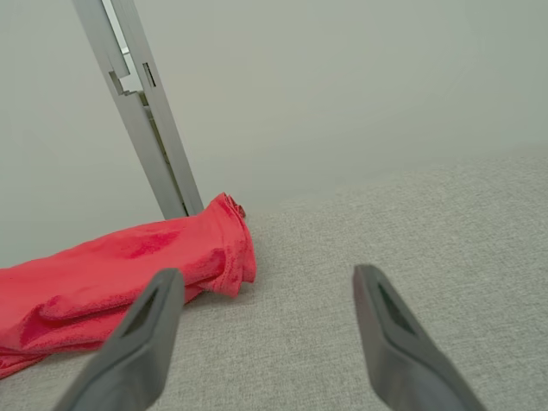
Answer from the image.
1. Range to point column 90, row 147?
69.9 cm
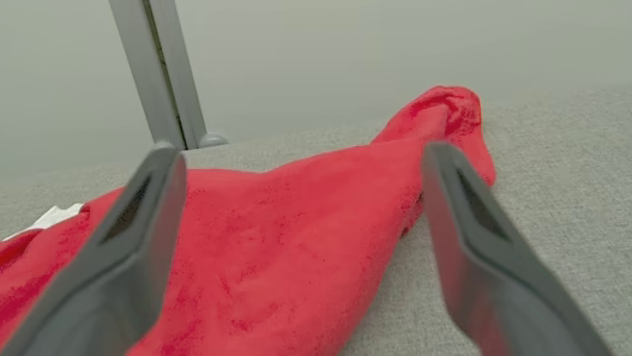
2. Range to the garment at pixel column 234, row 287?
27.7 cm
